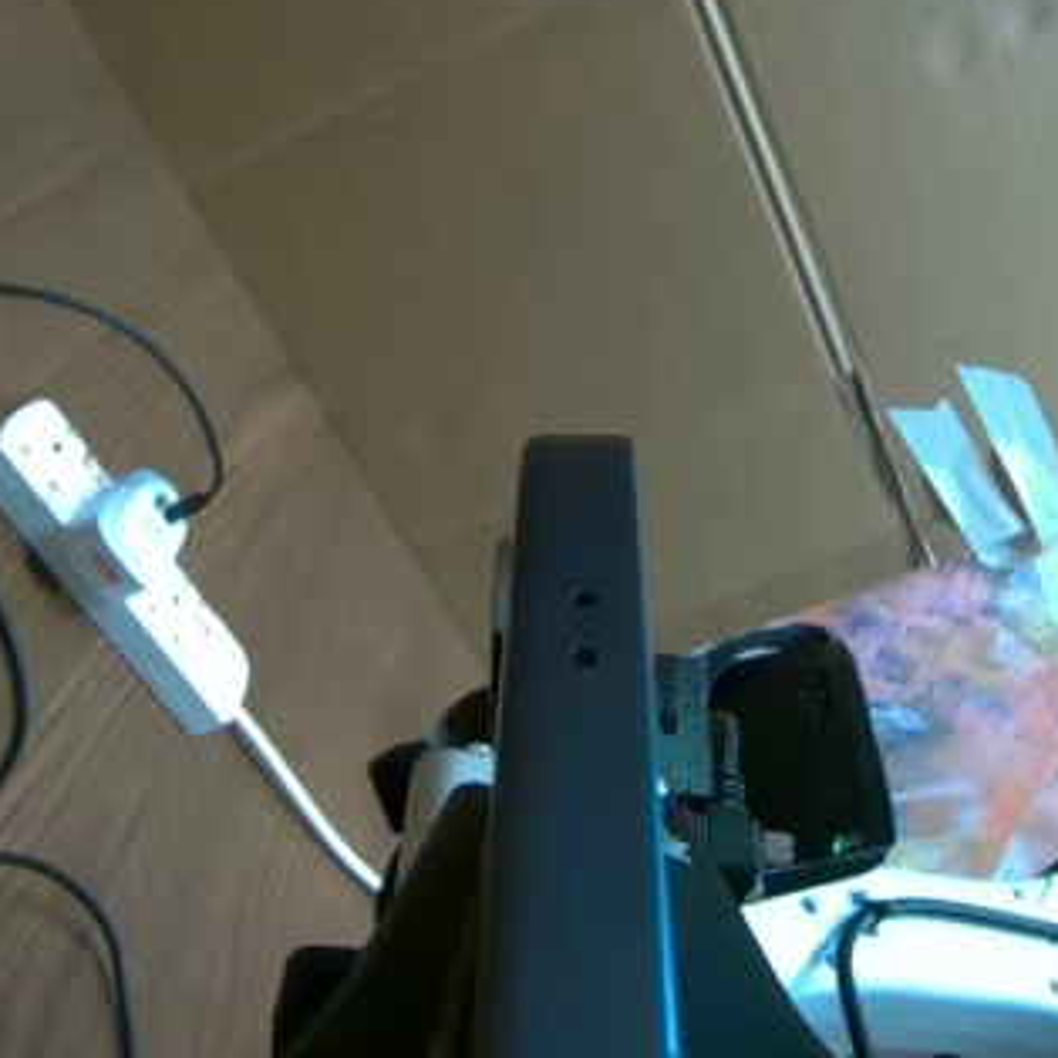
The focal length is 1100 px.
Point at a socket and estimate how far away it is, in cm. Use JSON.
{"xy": [92, 523], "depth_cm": 55.1}
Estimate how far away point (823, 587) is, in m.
1.070
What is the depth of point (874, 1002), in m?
0.368
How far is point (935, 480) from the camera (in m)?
1.015
